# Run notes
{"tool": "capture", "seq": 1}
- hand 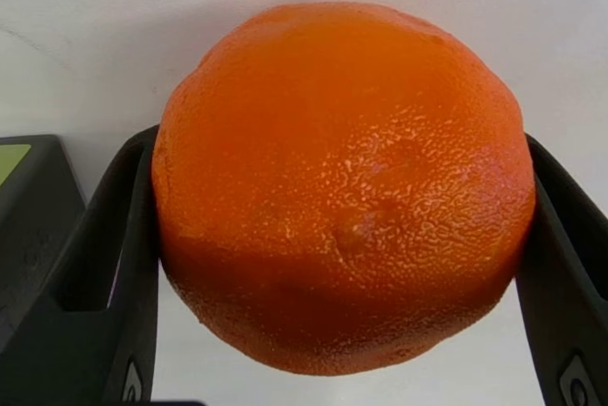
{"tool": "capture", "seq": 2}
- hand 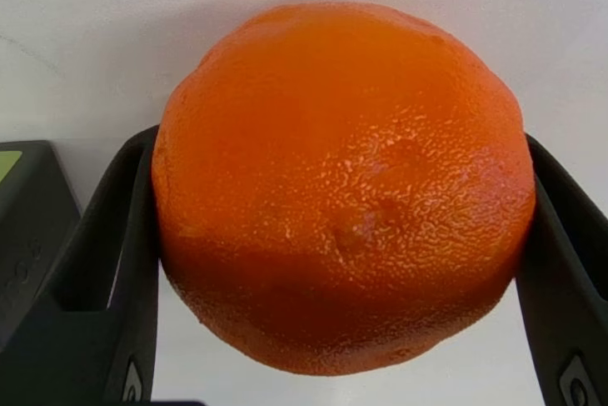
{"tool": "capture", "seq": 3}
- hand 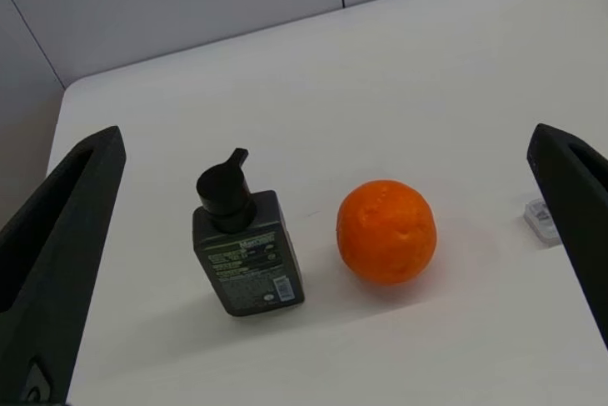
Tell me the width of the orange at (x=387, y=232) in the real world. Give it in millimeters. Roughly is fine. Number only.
73
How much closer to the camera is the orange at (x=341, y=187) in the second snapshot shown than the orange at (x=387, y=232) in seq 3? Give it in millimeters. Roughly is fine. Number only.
303
